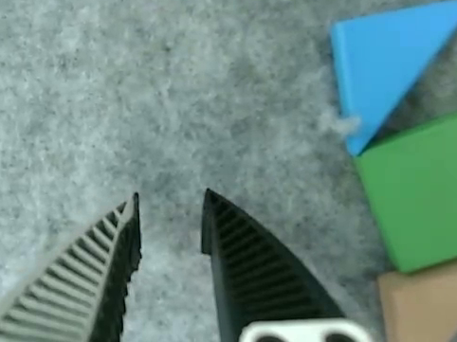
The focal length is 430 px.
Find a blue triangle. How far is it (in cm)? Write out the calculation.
Location: (387, 58)
Edges: (343, 21), (417, 78)
Size in the image = √((417 − 343)² + (78 − 21)²) = 93 px
Physical size ≈ 2.3 cm
Depth = focal length × physical size / size in the image = 430 × 2.3 / 93 = 10.6 cm
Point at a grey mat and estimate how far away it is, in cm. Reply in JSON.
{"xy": [27, 67], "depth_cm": 12.4}
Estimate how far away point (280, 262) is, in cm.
9.6
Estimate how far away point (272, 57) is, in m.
0.118
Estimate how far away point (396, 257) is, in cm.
11.6
